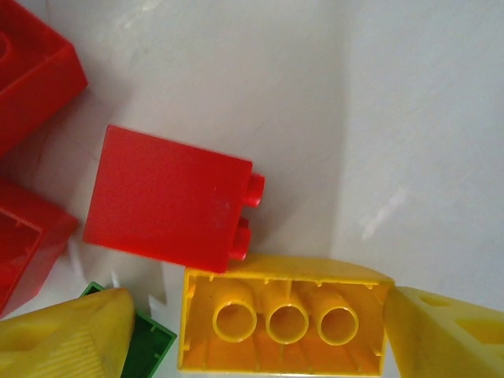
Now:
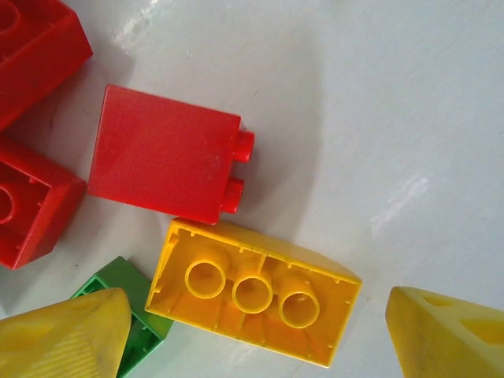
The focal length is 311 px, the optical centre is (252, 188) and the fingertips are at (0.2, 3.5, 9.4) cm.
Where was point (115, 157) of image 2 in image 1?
[116, 204]
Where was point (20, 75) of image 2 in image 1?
[10, 110]
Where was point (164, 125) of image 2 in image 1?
[170, 170]
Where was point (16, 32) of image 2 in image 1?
[6, 65]
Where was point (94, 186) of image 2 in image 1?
[92, 235]
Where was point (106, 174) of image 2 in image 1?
[106, 223]
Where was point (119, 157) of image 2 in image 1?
[120, 205]
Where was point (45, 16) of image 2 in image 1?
[39, 46]
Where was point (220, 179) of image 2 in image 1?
[230, 226]
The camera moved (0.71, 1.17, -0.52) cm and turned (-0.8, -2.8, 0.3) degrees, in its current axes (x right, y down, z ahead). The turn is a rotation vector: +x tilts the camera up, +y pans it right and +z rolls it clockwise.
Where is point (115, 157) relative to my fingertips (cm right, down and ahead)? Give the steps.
Same point in image 1: (116, 204)
Lens distortion: small
Corrected for the turn = (116, 204) rotated by (0.8, 2.8, -0.3) degrees = (134, 200)
Shift in y = 200 − 157 = 43 px
Pixels from centre = 200 − 188 = 12 px
Depth = (focal length × move down − pixels from centre × move ahead) / shift = (311 × 1.17 − 12 × (-0.52)) / 43 = (363.87 − (-6.24)) / 43 = 370.11 / 43 = 8.6 cm
Right of the camera = (x − centre x) × depth / focal length = (115 − 252) × 8.6 / 311 = -3.8 cm
Down from the camera = (y − centre y) × depth / focal length = (157 − 188) × 8.6 / 311 = -0.9 cm
From the fingertips = (right, down, depth) − fingertips = (-3.8, -0.9, 8.6) − (0.2, 3.5, 9.4) = (-4.0, -4.4, -0.8) cm
If I closed now, would that point be between the fingertips? no
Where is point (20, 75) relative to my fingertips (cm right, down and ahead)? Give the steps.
Same point in image 1: (10, 110)
Lens distortion: small
Corrected for the turn = (10, 110) rotated by (0.8, 2.8, -0.3) degrees = (32, 109)
Shift in y = 109 − 75 = 34 px
Pixels from centre = 109 − 188 = -79 px
Depth = (focal length × move down − pixels from centre × move ahead) / shift = (311 × 1.17 − (-79) × (-0.52)) / 34 = (363.87 − 41.08) / 34 = 322.79 / 34 = 9.5 cm
Right of the camera = (x − centre x) × depth / focal length = (20 − 252) × 9.5 / 311 = -7.1 cm
Down from the camera = (y − centre y) × depth / focal length = (75 − 188) × 9.5 / 311 = -3.5 cm
From the fingertips = (right, down, depth) − fingertips = (-7.1, -3.5, 9.5) − (0.2, 3.5, 9.4) = (-7.3, -7.0, 0.1) cm
If I closed now, would that point be between the fingertips? no
